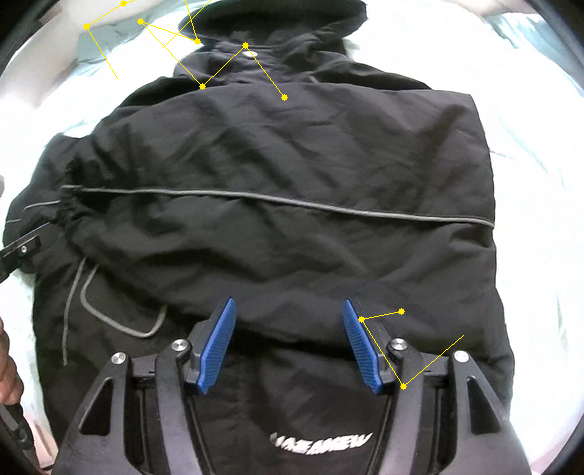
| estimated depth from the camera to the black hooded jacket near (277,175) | 16.3 cm |
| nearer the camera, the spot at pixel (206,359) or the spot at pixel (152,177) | the spot at pixel (206,359) |
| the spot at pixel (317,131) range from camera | 17.0 cm |
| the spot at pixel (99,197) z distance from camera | 18.0 cm |
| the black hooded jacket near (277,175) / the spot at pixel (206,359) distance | 13.3 cm |
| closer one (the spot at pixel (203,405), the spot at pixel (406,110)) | the spot at pixel (203,405) |
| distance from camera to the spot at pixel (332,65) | 19.0 cm |
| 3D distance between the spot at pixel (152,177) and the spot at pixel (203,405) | 19.8 cm |
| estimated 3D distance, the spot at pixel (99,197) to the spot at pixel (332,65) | 30.2 cm |
